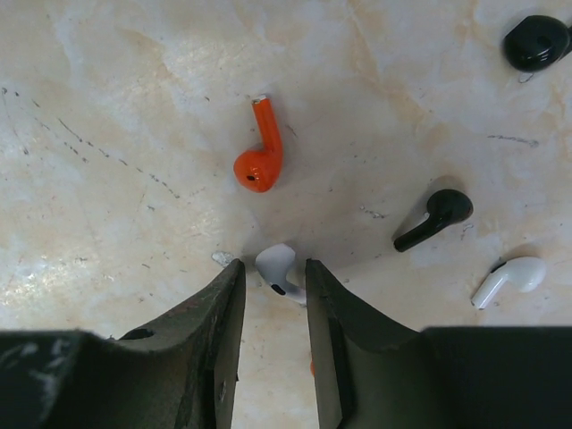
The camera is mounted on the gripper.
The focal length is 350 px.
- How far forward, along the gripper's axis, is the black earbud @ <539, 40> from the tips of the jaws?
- Moving straight along its axis, the tool tip reaches the level of the black earbud @ <539, 40> after 0.027 m.
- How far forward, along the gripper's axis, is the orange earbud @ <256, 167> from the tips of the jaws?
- Moving straight along its axis, the tool tip reaches the level of the orange earbud @ <256, 167> after 0.010 m.
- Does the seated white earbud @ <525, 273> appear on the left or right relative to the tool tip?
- With the gripper as reference, the seated white earbud @ <525, 273> sits to the right.
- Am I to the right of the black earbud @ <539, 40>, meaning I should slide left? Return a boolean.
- false
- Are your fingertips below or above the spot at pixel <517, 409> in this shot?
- In the shot, the fingertips are above the spot at pixel <517, 409>.
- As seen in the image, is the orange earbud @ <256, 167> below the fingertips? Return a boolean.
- False.
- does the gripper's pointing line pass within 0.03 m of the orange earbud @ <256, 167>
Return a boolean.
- false
